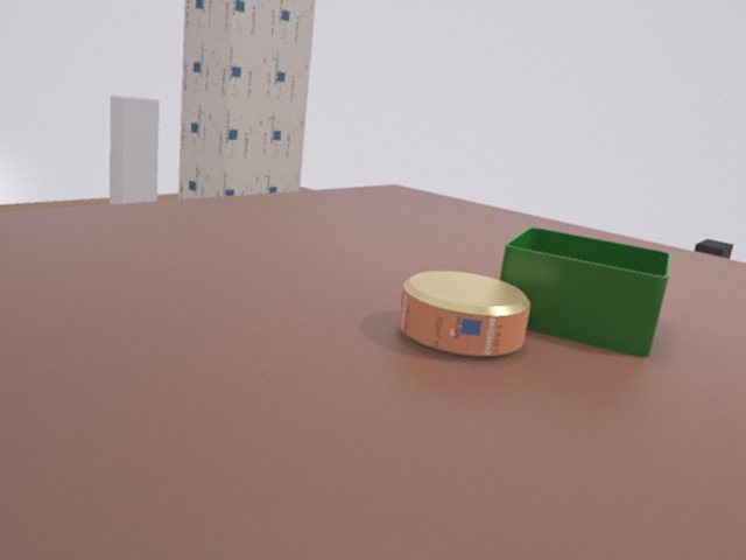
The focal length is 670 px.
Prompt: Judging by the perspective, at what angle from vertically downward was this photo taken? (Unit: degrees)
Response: 74°

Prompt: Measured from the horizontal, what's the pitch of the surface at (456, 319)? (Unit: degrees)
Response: 90°

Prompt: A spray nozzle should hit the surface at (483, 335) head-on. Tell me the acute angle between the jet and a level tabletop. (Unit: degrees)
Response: 0°

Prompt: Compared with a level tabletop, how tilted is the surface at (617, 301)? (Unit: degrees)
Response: 90°

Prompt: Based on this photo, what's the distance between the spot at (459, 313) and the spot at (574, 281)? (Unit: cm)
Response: 10.5 centimeters

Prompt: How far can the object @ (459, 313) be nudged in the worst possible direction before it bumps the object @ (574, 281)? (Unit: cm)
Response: 0.8 centimeters

